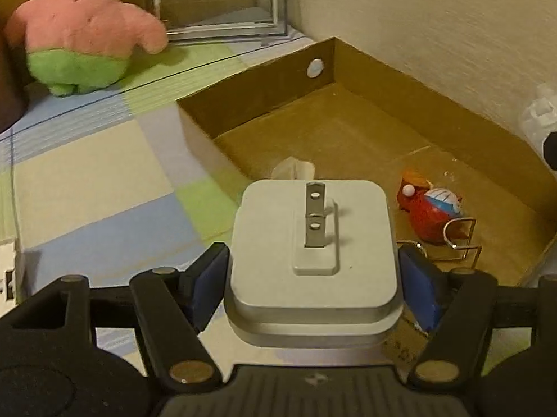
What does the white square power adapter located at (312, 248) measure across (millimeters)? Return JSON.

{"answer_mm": 52}

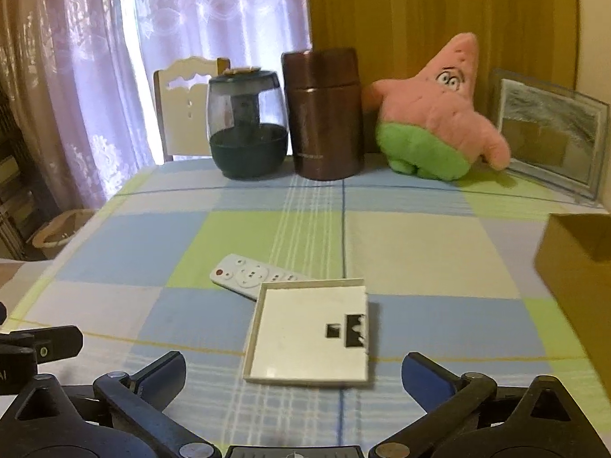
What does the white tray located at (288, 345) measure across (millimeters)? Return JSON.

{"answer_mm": 89}

